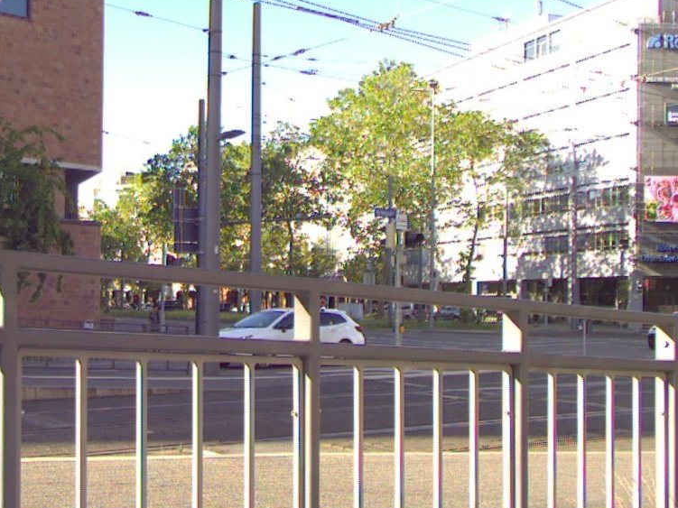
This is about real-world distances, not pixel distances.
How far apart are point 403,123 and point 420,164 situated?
128 inches

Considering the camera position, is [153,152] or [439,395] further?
[153,152]

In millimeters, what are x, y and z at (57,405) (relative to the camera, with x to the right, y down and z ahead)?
(-3556, 1858, 10817)

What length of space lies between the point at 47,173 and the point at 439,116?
45224mm

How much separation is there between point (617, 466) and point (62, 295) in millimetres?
28238

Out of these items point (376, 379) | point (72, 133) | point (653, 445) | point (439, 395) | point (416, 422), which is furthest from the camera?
point (72, 133)

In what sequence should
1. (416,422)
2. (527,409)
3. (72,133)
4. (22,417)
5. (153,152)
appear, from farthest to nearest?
(153,152) → (72,133) → (527,409) → (416,422) → (22,417)

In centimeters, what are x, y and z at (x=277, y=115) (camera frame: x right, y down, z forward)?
(-449, -938, 6377)

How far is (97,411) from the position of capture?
33.7 feet

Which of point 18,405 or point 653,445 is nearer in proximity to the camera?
point 653,445

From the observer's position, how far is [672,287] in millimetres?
80215

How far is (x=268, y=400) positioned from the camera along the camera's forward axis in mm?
12045

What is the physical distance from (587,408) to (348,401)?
10.1 ft

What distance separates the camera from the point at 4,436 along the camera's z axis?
27.0 ft

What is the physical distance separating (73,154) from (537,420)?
2546 centimetres

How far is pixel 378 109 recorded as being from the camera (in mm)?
70342

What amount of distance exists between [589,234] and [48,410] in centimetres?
6993

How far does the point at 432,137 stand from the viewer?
6550cm

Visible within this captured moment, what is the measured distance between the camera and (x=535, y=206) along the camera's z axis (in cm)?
8179

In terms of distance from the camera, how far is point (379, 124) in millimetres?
67714

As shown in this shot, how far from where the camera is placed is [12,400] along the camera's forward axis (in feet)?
36.4

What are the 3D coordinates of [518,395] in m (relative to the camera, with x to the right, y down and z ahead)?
(2.53, 2.00, 13.89)

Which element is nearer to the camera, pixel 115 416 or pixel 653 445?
pixel 653 445
